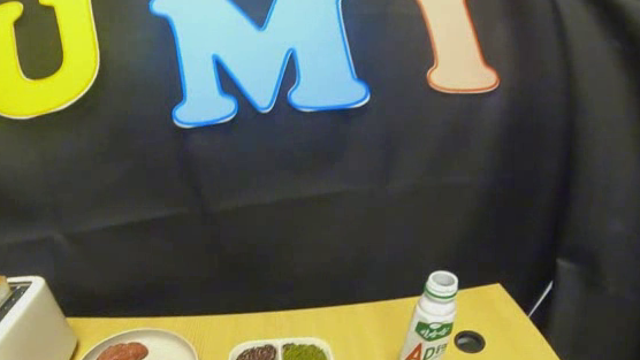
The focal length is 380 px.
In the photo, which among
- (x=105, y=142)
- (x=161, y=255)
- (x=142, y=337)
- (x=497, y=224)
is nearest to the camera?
(x=142, y=337)

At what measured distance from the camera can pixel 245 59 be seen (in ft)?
2.010

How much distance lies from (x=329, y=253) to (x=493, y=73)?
0.558 metres

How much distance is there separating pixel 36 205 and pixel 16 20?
43.9cm

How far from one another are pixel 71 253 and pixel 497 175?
0.906 m

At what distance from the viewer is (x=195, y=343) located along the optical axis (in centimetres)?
53.6

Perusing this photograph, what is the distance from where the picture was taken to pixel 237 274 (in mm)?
705

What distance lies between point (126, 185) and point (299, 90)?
0.367 m

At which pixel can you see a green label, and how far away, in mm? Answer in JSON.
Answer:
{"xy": [426, 332], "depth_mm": 400}

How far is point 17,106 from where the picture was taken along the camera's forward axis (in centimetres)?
52.5

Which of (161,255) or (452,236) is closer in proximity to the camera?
(161,255)

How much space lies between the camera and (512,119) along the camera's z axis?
734mm

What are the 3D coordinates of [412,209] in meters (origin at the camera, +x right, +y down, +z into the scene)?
(0.188, 0.061, 0.744)

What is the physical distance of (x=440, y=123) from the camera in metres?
0.710

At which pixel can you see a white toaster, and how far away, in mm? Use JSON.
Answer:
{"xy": [12, 344], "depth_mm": 314}

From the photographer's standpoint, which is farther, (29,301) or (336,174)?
(336,174)

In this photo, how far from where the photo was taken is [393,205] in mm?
733

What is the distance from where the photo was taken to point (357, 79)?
661 millimetres

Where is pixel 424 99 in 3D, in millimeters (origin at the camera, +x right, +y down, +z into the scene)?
(205, -180, 693)
